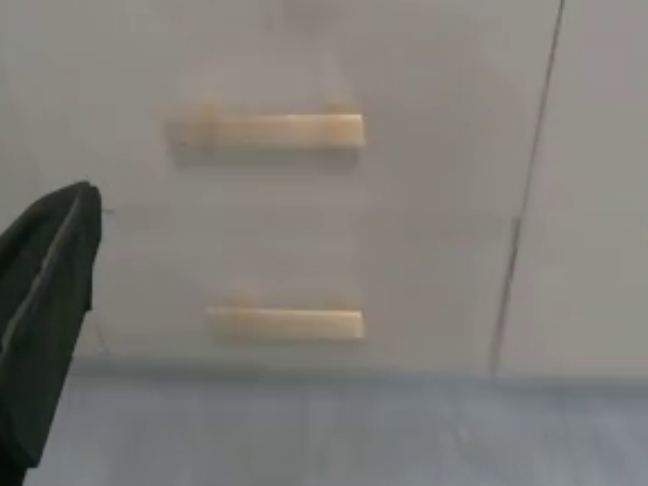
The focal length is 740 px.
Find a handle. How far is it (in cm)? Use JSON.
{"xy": [237, 322], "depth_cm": 65.5}
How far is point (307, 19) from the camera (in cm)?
46.5
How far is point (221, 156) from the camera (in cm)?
54.3
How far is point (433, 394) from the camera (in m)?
0.794
